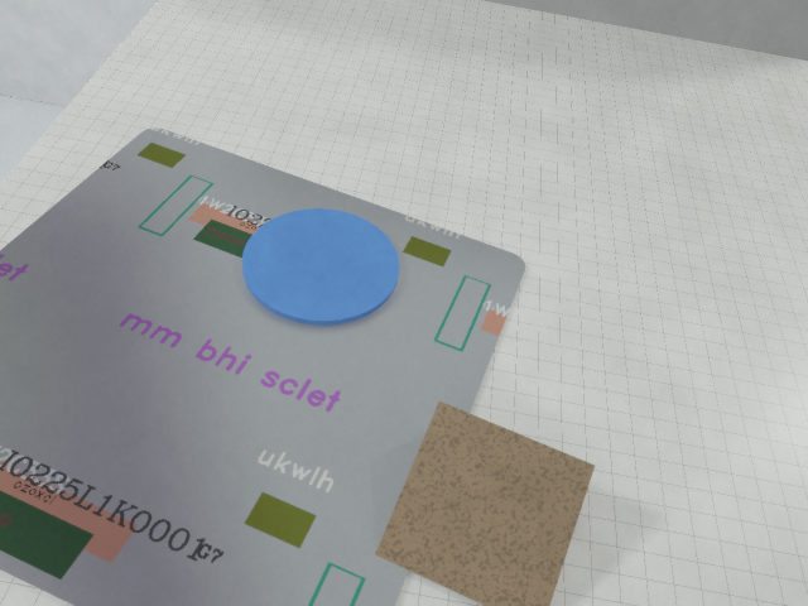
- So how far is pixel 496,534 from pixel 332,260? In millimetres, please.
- Approximately 186 millimeters.
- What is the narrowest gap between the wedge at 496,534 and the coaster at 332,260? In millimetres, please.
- Approximately 79 millimeters.
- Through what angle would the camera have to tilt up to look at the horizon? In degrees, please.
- Approximately 48°.
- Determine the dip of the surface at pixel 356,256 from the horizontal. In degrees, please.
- Approximately 0°.
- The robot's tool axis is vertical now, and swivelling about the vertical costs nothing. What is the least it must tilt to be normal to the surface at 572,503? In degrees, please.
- Approximately 21°.
